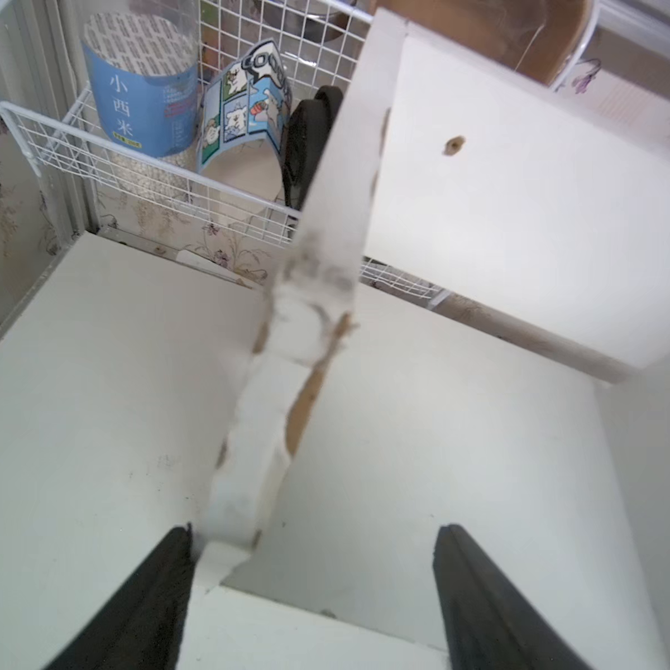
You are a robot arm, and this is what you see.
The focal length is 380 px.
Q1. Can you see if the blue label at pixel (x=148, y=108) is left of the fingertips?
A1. Yes

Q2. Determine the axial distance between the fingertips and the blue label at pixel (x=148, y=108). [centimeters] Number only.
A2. 17.5

